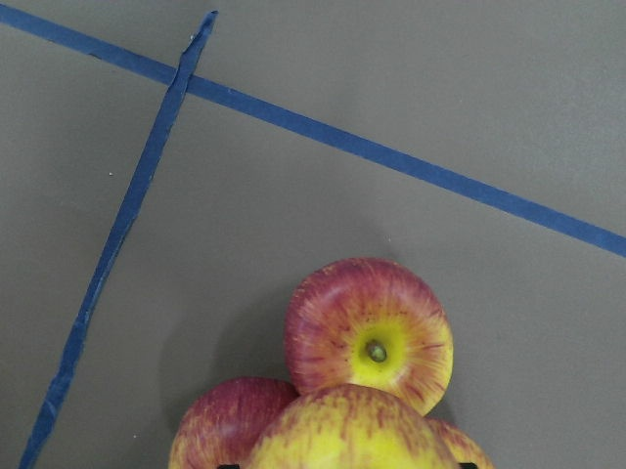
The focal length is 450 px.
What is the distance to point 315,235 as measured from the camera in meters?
0.232

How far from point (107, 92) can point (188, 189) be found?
0.215 feet

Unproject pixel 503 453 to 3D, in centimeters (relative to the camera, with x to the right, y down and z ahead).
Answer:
(9.6, 11.0, 22.9)

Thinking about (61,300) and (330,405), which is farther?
(61,300)

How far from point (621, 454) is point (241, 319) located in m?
0.206

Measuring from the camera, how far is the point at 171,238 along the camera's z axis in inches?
9.10

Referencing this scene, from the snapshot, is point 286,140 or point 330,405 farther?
point 286,140

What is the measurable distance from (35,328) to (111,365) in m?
0.043

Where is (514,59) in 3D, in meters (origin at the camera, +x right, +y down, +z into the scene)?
(0.106, -0.094, 0.238)

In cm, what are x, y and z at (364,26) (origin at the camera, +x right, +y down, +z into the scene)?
(2.7, -11.0, 23.7)

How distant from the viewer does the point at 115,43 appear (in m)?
0.235

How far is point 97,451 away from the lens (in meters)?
0.226

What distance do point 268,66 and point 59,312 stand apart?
0.164m

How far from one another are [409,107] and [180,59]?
121 mm

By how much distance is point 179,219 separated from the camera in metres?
0.232

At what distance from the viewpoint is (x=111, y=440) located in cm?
22.6

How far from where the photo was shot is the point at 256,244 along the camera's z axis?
0.232 meters

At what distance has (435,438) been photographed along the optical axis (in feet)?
0.444

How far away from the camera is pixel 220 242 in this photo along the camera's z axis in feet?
0.760

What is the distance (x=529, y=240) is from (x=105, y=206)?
0.218m
